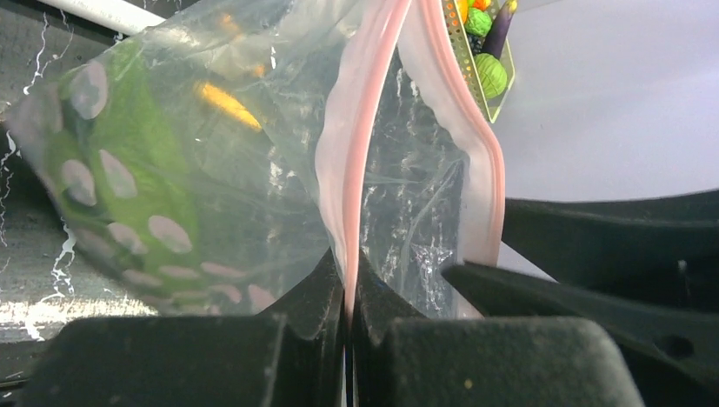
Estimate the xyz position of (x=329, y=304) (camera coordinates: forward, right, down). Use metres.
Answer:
(0.088, -0.007, 0.024)

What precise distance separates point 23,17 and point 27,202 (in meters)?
0.138

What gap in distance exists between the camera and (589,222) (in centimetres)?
16.5

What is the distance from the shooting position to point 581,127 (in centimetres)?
79.3

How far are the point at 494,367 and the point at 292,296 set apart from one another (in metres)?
0.068

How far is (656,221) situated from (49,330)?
402 mm

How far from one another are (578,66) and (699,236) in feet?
2.668

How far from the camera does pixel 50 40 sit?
0.288 meters

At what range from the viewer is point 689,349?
0.120 meters

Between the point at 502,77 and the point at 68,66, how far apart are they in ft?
2.429

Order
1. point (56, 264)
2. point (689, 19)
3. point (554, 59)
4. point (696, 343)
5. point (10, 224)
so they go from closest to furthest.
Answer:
point (696, 343) < point (10, 224) < point (56, 264) < point (689, 19) < point (554, 59)

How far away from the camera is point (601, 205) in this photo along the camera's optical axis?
0.171 meters

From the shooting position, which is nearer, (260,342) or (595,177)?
(260,342)

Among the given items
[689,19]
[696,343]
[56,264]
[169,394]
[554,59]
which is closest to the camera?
[169,394]

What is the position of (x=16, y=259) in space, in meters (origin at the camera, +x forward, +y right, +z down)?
(0.273, -0.257, 0.042)

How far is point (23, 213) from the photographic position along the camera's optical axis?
0.275 meters

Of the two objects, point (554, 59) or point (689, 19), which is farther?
point (554, 59)

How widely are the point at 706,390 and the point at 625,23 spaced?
898 mm

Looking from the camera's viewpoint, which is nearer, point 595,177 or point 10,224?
point 10,224

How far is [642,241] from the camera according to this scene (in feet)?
0.522

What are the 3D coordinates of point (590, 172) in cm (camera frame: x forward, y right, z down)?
(76.8, 47.0, -6.3)

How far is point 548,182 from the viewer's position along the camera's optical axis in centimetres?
81.4

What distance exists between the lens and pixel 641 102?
737 millimetres
